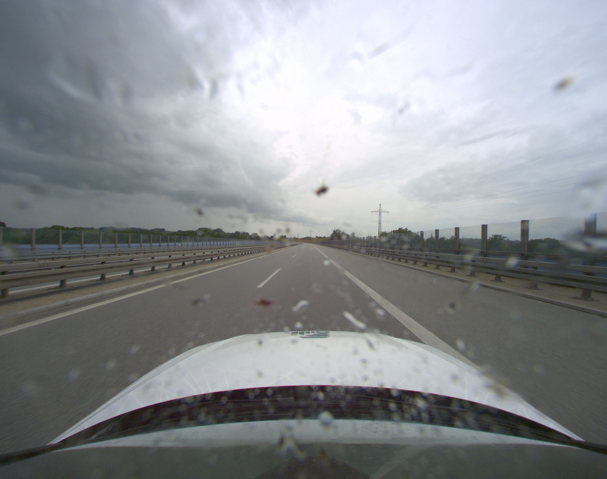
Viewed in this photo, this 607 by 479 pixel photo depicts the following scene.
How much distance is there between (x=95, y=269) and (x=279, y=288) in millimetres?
6004

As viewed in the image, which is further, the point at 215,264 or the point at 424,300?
the point at 215,264

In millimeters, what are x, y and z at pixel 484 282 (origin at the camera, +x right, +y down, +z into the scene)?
(6211, 1458, 8081)

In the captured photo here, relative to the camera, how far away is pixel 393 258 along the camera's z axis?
19.0 meters

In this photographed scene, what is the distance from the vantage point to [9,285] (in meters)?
5.59

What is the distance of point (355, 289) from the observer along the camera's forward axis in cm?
755

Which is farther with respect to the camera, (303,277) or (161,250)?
(161,250)

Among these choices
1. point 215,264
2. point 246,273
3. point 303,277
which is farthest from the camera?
point 215,264

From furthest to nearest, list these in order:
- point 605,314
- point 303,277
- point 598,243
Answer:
point 303,277, point 598,243, point 605,314

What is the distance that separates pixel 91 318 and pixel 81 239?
25.2 metres

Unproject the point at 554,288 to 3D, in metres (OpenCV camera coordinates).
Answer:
(7.31, 1.42, 6.80)

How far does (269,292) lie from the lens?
7.35m

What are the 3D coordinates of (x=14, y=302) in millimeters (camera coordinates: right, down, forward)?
(-6742, 1444, 5650)

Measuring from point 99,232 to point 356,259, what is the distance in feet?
87.5

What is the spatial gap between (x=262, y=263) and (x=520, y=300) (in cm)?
1484

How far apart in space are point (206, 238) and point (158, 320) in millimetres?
49762

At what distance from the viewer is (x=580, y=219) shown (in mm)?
6790

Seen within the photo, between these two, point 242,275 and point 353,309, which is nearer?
point 353,309

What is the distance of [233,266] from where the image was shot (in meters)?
15.9

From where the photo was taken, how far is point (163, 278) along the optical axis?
32.9ft

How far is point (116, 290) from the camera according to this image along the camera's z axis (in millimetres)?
7625

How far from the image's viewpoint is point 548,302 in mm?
5693

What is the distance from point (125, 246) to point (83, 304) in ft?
89.9
